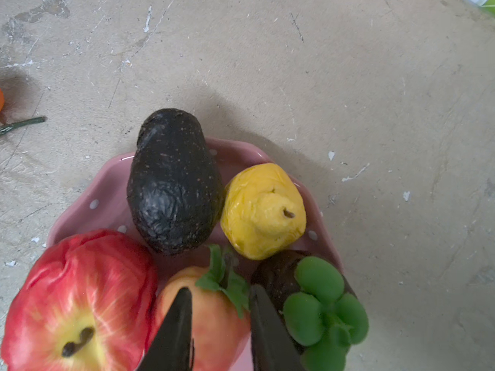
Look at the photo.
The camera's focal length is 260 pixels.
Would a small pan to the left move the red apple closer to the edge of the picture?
no
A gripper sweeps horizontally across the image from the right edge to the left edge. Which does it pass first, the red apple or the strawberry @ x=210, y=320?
the strawberry
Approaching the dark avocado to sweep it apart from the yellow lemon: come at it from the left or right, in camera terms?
right
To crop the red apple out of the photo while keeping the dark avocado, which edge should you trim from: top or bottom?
bottom
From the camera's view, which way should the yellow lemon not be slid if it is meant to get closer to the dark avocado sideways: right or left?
right
